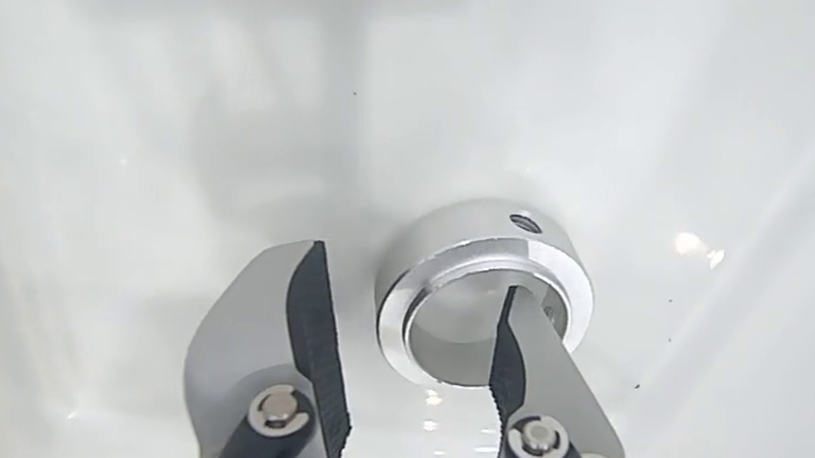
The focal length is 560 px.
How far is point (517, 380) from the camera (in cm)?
10.7
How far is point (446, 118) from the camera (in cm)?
10.8
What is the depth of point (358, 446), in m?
0.173
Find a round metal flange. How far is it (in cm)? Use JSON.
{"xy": [445, 276], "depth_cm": 11.6}
